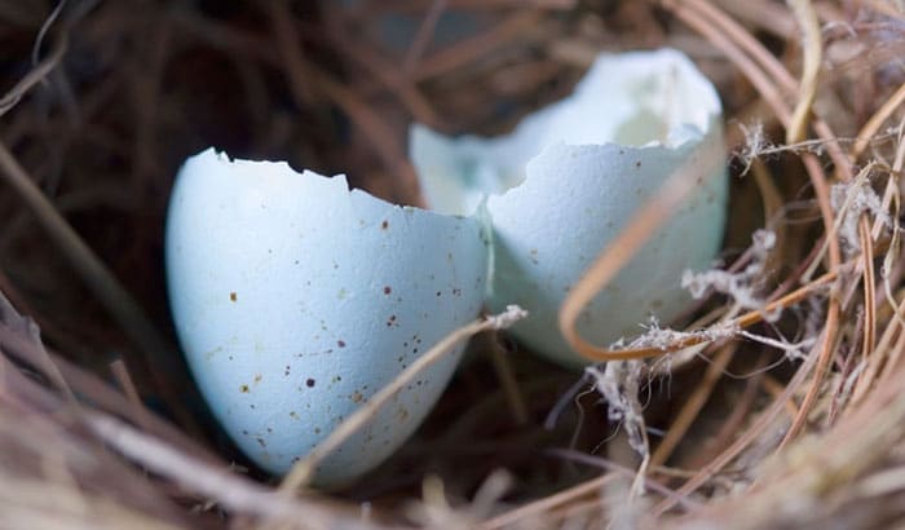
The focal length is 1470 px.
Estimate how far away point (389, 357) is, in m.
0.096
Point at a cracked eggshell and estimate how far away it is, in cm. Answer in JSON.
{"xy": [313, 307], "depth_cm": 9.4}
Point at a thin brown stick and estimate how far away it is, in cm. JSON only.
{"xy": [388, 393], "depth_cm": 8.9}
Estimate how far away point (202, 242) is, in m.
0.098
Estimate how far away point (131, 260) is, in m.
0.120
